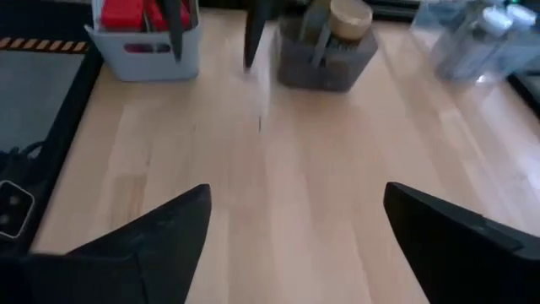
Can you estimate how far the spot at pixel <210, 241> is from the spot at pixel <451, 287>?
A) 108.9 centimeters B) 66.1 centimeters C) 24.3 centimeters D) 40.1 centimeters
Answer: C)
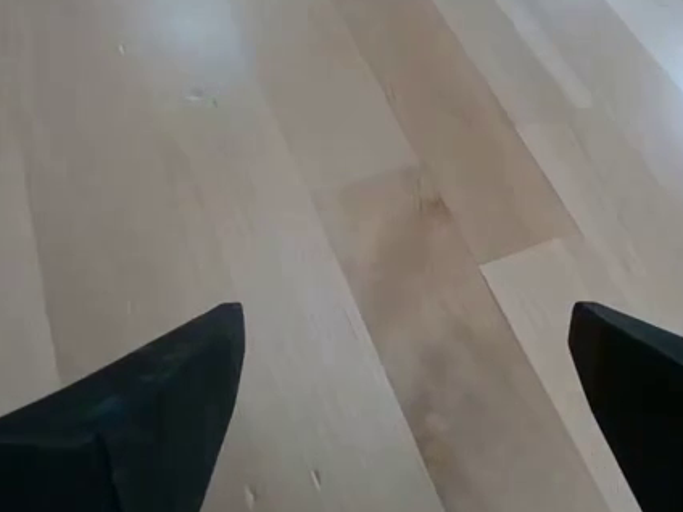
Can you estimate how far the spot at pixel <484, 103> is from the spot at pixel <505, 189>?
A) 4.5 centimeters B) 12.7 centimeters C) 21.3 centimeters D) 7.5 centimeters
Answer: A)
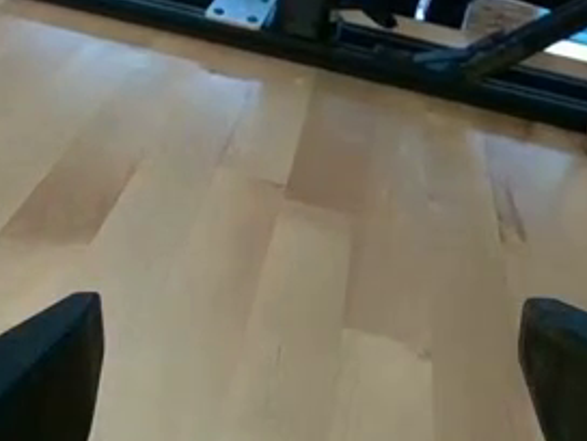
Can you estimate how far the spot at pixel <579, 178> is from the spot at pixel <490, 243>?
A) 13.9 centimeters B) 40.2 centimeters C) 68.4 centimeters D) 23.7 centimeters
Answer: A)
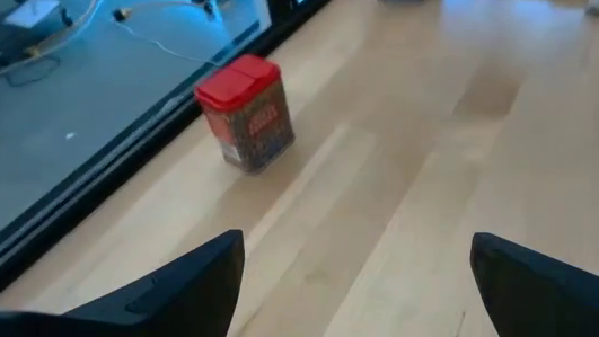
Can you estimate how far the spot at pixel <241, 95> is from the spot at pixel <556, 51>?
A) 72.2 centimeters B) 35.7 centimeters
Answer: B)
